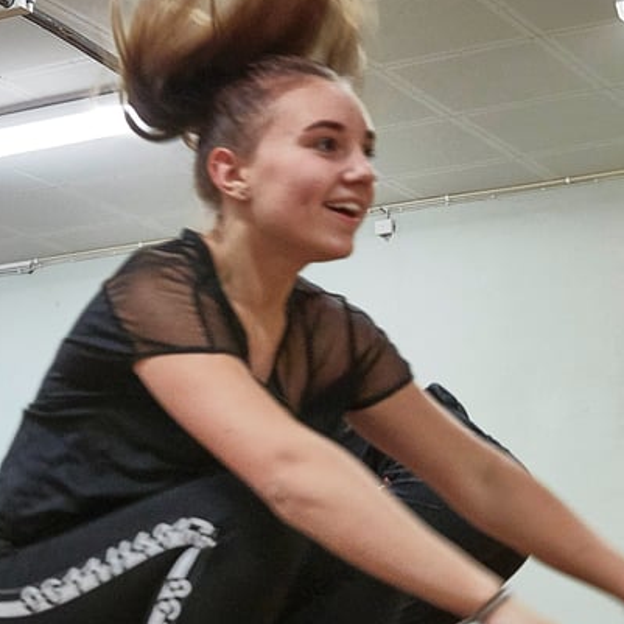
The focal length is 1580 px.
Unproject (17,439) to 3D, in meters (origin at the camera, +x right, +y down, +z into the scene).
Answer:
(-0.29, 0.13, 1.58)

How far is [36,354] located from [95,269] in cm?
54

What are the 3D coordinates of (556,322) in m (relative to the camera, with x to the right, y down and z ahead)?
(1.06, 0.05, 6.81)

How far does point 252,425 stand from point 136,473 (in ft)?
0.61

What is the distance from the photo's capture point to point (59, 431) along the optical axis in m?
1.53

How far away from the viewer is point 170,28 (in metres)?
1.66

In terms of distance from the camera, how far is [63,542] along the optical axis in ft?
4.88

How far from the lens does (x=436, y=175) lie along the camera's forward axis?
6.94 meters

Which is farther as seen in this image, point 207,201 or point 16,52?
point 16,52

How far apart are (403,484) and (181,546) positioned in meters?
1.21

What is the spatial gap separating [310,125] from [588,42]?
414cm

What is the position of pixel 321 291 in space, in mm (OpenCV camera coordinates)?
(10, -22, 1735)

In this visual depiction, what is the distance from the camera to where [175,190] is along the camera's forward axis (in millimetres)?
7089

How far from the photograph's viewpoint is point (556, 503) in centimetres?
166

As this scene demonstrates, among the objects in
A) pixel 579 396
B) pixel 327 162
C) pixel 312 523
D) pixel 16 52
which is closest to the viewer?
pixel 312 523

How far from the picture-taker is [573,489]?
659 cm

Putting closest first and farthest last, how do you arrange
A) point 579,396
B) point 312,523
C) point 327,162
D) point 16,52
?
point 312,523 → point 327,162 → point 16,52 → point 579,396

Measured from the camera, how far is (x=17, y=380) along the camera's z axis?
26.5 feet

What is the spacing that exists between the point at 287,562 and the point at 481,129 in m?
5.06

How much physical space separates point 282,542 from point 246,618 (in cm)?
8

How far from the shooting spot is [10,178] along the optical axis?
6911 mm

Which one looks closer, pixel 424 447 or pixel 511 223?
pixel 424 447

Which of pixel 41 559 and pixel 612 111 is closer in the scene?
pixel 41 559
